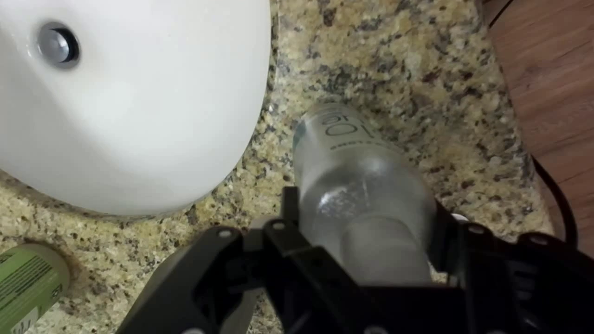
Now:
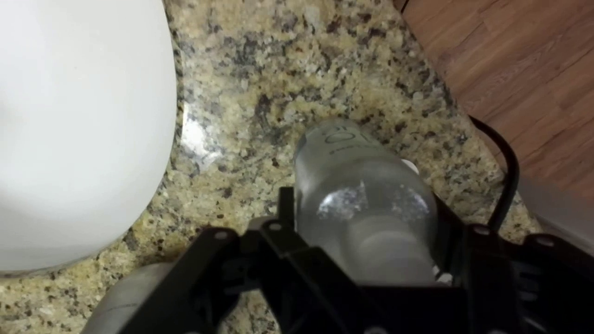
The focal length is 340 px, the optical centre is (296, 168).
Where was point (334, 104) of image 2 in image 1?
[408, 148]
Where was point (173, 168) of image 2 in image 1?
[243, 167]
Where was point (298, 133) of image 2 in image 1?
hidden
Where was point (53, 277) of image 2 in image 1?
[121, 227]
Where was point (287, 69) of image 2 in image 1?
[373, 106]
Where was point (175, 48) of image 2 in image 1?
[272, 62]
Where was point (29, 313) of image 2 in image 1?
[97, 249]
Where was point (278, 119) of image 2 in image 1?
hidden
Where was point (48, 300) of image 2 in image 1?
[114, 243]
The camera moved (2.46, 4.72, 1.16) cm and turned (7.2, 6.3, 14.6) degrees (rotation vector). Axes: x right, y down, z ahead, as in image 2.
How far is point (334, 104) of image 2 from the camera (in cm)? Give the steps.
Match in image 1: (408, 148)
Lens distortion: small
With the camera's turn undone = (408, 148) rotated by (-7.2, -6.3, -14.6) degrees = (365, 168)
Shift in y = 168 - 104 = 64 px
Pixels from centre = 168 - 168 = 0 px
Depth = (focal length * move down - pixels from centre * move ahead) / shift = (340 * 4.72 - 0 * 1.16) / 64 = (1604.8 - 0) / 64 = 1604.8 / 64 = 25.1 cm
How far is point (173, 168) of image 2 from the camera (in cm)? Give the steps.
Match in image 1: (243, 167)
Lens distortion: small
With the camera's turn undone = (243, 167) rotated by (-7.2, -6.3, -14.6) degrees = (211, 229)
Shift in y = 229 - 168 = 61 px
Pixels from centre = 229 - 168 = 61 px
Depth = (focal length * move down - pixels from centre * move ahead) / shift = (340 * 4.72 - 61 * 1.16) / 61 = (1604.8 - 70.76) / 61 = 1534.04 / 61 = 25.1 cm
